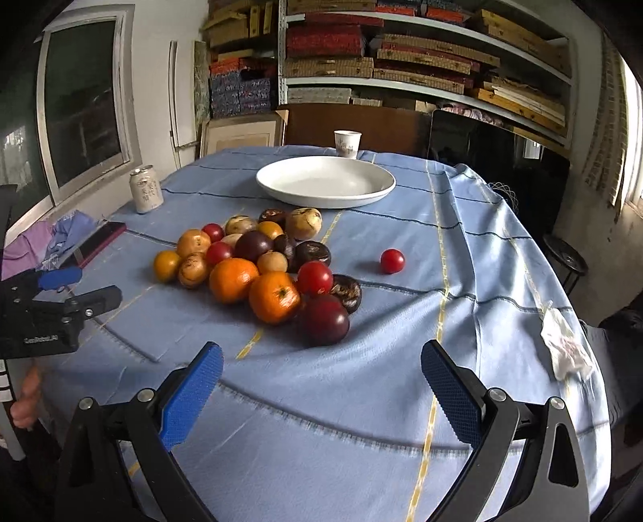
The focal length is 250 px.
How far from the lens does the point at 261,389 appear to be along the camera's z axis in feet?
0.500

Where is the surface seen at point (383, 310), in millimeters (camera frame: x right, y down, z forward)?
(57, 35, 228)

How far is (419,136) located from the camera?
118.0 centimetres

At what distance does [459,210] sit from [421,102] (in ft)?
3.872

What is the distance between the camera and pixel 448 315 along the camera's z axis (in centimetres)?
22.0

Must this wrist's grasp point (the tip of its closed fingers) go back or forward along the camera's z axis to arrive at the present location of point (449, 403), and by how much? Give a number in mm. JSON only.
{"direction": "back", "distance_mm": 54}

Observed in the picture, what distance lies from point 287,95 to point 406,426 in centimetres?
169.8

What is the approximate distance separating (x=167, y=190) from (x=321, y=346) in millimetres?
543

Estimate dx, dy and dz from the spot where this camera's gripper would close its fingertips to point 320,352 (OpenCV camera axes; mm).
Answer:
(-3, 22, 50)

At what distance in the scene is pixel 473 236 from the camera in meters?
0.340

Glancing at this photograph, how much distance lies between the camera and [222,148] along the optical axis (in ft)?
4.689

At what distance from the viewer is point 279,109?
129.7 cm

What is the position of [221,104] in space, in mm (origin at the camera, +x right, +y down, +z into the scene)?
(-750, -1250, 1392)

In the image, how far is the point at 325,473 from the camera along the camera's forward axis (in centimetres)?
11.2

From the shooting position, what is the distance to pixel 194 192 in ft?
1.527

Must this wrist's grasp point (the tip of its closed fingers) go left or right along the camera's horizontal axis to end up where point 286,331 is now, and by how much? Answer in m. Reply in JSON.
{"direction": "left", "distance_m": 0.032}

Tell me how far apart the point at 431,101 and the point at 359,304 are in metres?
1.549

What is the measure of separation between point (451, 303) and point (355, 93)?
1.525 m

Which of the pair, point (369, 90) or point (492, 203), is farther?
point (369, 90)

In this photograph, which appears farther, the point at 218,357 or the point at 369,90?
the point at 369,90

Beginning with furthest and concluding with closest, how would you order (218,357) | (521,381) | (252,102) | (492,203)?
(252,102) → (492,203) → (521,381) → (218,357)

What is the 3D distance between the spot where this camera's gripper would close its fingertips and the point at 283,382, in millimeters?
57

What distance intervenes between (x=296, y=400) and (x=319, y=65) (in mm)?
1589

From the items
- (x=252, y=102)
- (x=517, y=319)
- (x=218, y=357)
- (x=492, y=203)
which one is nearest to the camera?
(x=218, y=357)

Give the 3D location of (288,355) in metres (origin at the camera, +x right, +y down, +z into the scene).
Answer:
(-0.025, 0.060, 0.173)

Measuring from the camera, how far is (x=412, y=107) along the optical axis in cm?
114.4
